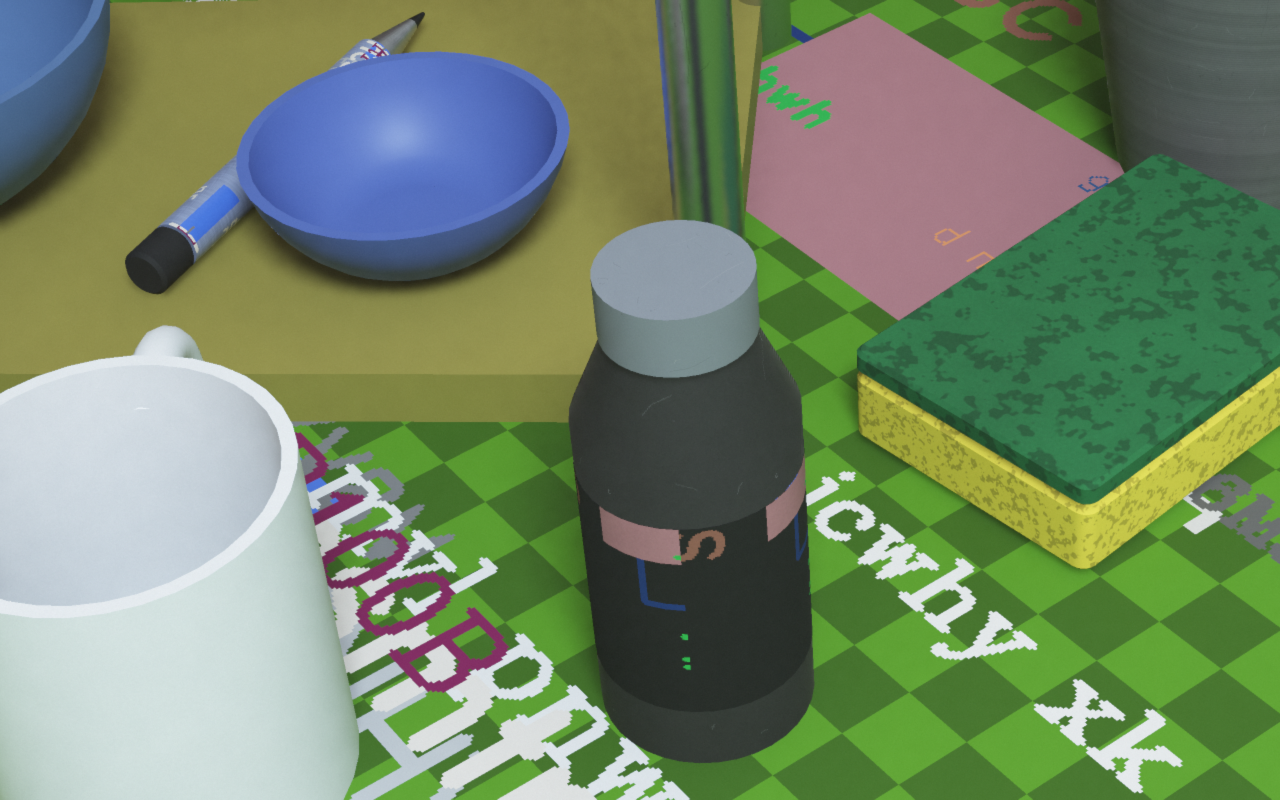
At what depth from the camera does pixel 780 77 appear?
2.281ft

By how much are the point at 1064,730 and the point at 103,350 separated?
24.6 centimetres

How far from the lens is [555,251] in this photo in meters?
0.616

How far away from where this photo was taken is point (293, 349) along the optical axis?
0.594 meters

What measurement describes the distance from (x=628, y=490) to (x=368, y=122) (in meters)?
0.210

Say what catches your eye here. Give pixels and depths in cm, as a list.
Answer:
- mug [191,646]: 44.8 cm
- bottle [692,499]: 45.8 cm

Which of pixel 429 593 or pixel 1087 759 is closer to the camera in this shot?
pixel 1087 759

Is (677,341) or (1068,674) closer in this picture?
(677,341)

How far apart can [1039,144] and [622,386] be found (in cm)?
24.2

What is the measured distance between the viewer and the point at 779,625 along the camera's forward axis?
48.7 centimetres

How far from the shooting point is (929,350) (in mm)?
558

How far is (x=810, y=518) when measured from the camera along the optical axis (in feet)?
1.826

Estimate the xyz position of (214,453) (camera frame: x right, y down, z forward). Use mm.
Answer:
(-85, 11, 501)

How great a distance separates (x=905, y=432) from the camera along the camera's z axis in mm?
560

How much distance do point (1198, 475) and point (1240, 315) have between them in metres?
0.038

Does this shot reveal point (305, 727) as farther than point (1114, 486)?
No

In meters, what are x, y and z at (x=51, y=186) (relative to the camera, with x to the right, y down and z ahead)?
(-0.153, -0.056, 0.655)

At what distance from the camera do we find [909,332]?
1.849ft
